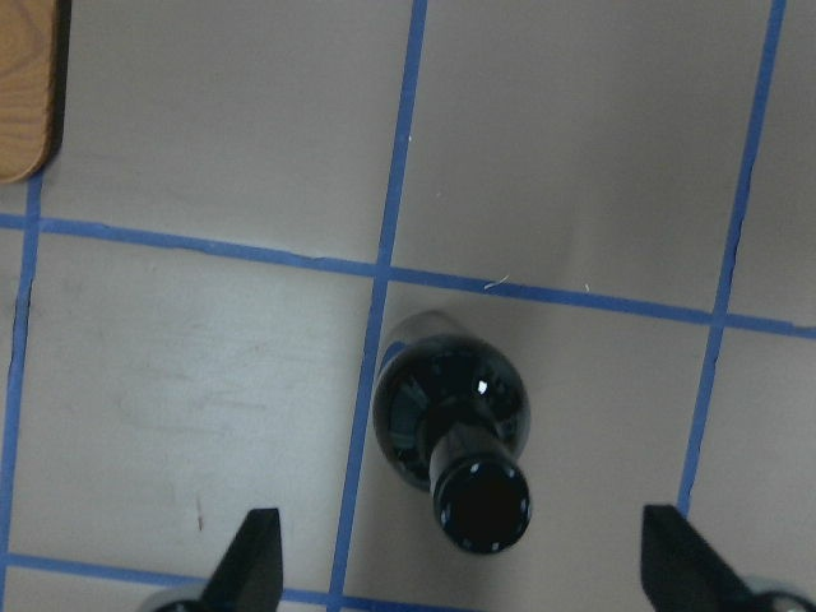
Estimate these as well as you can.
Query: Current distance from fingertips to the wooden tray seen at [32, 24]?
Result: 0.427m away.
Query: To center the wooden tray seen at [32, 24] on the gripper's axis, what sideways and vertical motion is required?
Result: Shift 0.264m to the left and 0.221m up.
